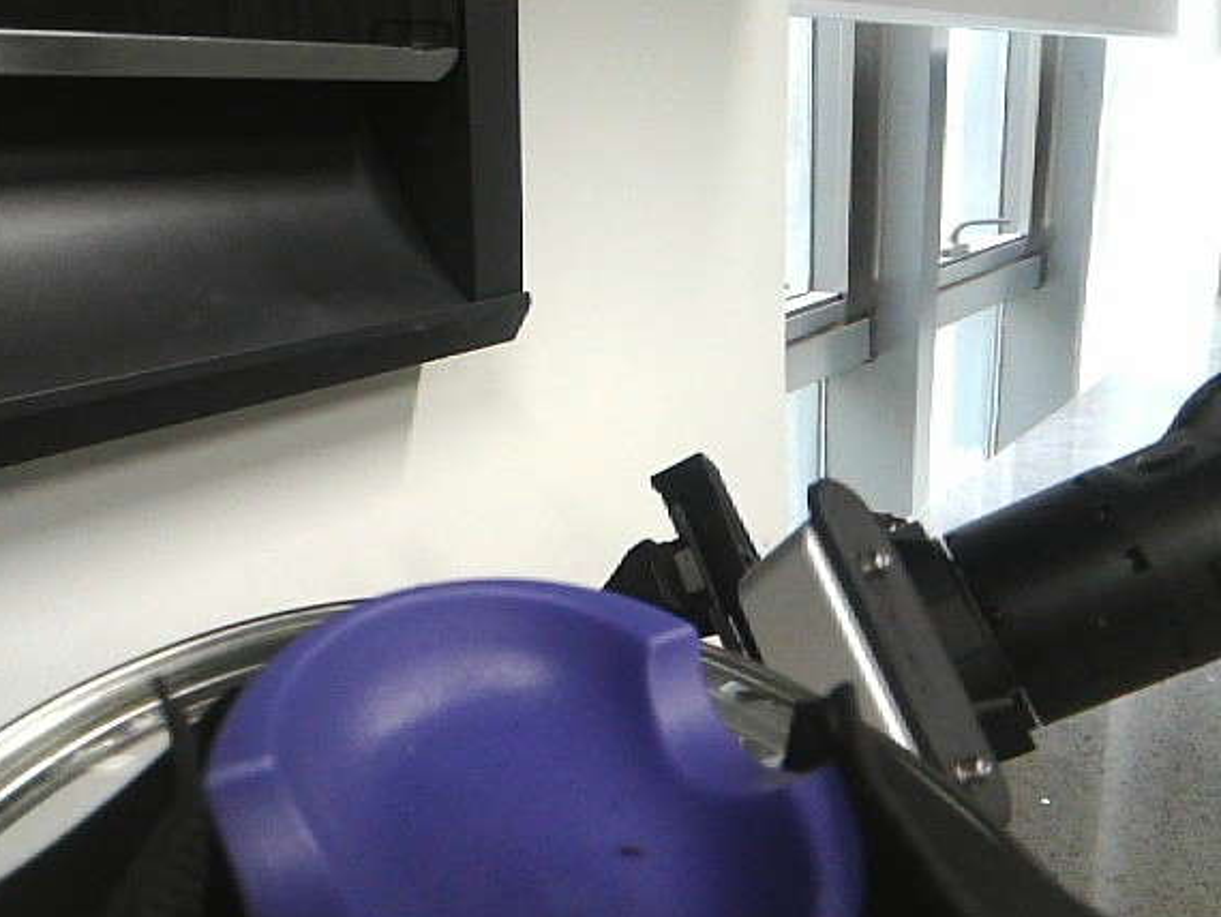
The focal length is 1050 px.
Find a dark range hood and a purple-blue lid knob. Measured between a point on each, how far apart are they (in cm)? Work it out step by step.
Dark range hood: pixel (138, 215), depth ≈ 40.2 cm
Purple-blue lid knob: pixel (495, 815), depth ≈ 9.6 cm
Difference in the image plane ≈ 19.4 cm
Depth difference = 40.2 − 9.6 = 30.6 cm
Distance = √(difference in the image plane² + depth difference²) = √(19.4² + 30.6²) = 36.2 cm
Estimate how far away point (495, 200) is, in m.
0.49
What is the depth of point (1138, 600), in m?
0.27
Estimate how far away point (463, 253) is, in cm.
48.6
